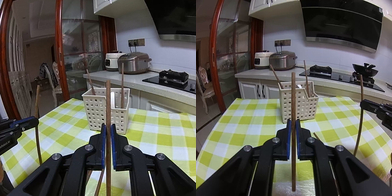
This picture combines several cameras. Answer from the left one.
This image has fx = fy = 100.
The camera's distance to the spot at pixel <41, 40> comes out to 167.5 in.
The spot at pixel <138, 94> and the cream slotted utensil basket @ <100, 111> are 16.5 in apart.
In the real scene, the spot at pixel <65, 83> and the spot at pixel <32, 67> are separated by 178.9 in, point to point.
The camera sees the cream slotted utensil basket @ <100, 111> at a depth of 13.6 in.
